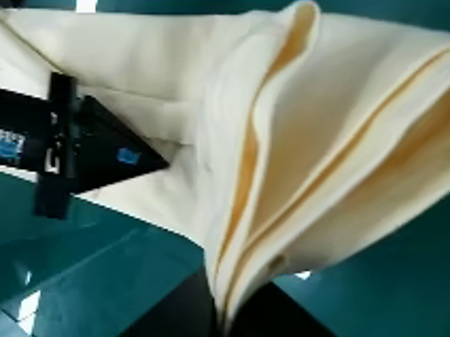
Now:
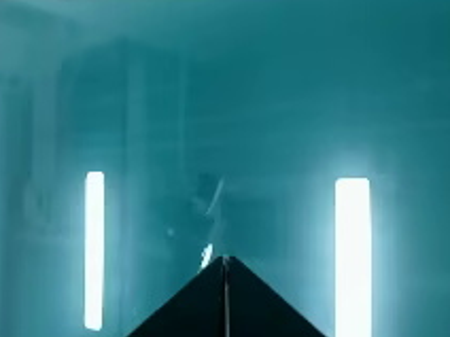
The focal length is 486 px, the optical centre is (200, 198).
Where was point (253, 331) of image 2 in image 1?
on the gripper
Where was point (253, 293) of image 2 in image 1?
on the gripper
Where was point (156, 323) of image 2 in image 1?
on the gripper
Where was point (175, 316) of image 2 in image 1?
on the gripper
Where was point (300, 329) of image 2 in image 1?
on the gripper
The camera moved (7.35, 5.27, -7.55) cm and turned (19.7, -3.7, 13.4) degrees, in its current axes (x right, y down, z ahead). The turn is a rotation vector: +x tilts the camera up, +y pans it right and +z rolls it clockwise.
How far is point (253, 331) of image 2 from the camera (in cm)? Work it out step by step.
Match in image 1: it moves with the camera, so can't triangulate
Depth by eye ≈ 11.9 cm
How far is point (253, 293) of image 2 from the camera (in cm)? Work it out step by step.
Match in image 1: it moves with the camera, so can't triangulate
Depth by eye ≈ 13.7 cm
